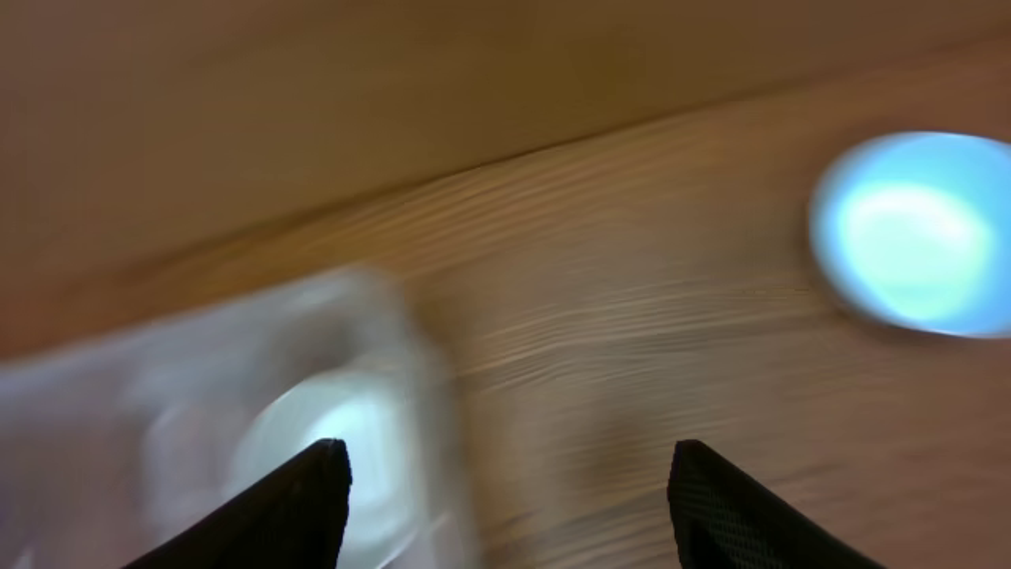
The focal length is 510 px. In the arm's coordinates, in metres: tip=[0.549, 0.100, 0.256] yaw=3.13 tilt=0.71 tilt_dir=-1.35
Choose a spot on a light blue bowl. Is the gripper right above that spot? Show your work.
Light blue bowl: at (910, 204)
Going straight down, the gripper lands at: (577, 432)
Gap right in the image ≈ 0.223 m
Gap up in the image ≈ 0.147 m
Image right, in the arm's axes = (cos(yaw), sin(yaw)) = (cos(3.13), sin(3.13)) = (-1.000, 0.012)
Image up, in the arm's axes = (-sin(yaw), cos(yaw)) = (-0.012, -1.000)
Move = gap right * image right + gap up * image up = 0.223 * (-1.000, 0.012) + 0.147 * (-0.012, -1.000) = (-0.225, -0.144) m
Goal = tip + move = (0.549, 0.100) + (-0.225, -0.144) = (0.324, -0.044) m
Distance to move = sqrt((-0.225)^2 + (-0.144)^2) = 0.267 m
Lined up (within 0.02 m)? 0.267 >= 0.02, so no
